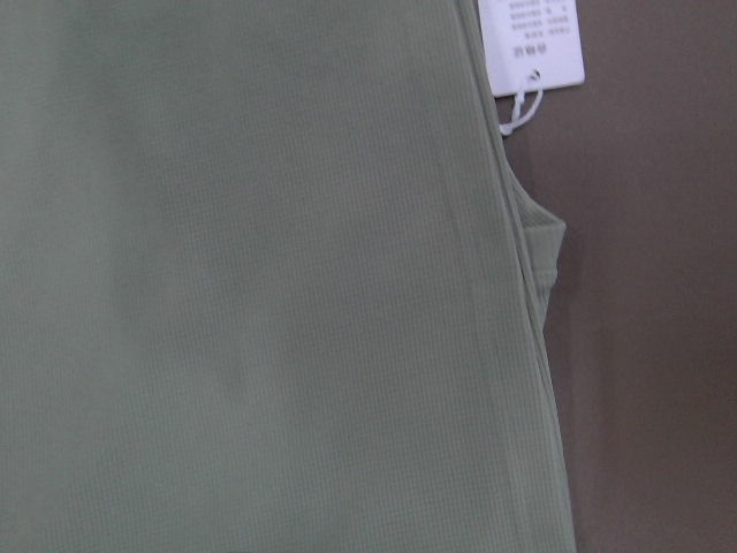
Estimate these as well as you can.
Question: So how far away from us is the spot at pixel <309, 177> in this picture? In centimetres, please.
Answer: 23.6 cm

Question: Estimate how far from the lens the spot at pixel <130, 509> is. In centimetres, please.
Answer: 24.8 cm

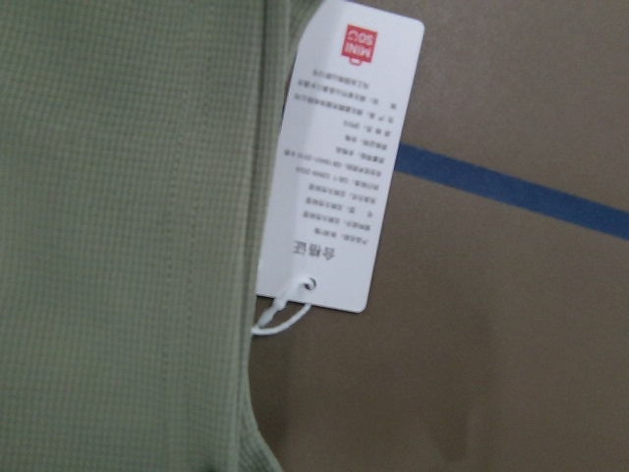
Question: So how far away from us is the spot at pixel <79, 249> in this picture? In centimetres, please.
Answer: 13.5 cm

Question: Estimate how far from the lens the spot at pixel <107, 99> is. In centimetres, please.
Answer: 13.6 cm

